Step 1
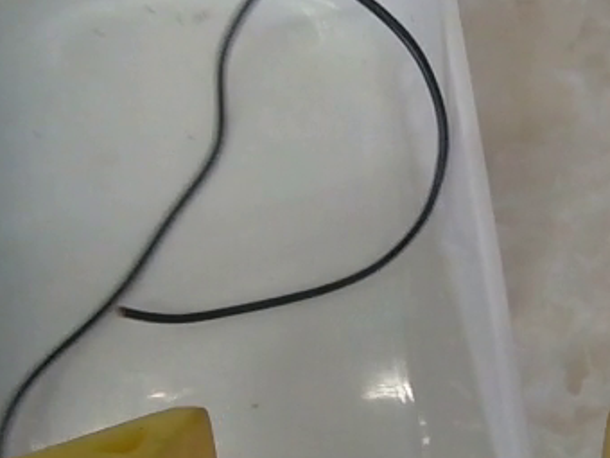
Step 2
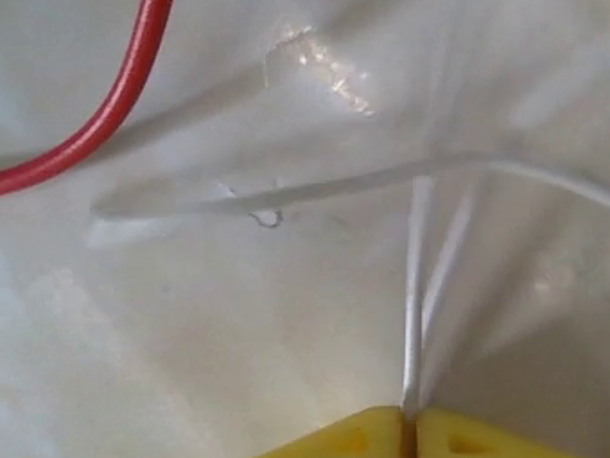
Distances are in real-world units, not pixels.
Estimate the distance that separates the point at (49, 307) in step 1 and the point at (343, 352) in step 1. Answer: About 3.9 in.
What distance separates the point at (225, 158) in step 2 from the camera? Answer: Looks like 3.8 in.
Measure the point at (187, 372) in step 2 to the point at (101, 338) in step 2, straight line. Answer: Estimated: 0.5 in.
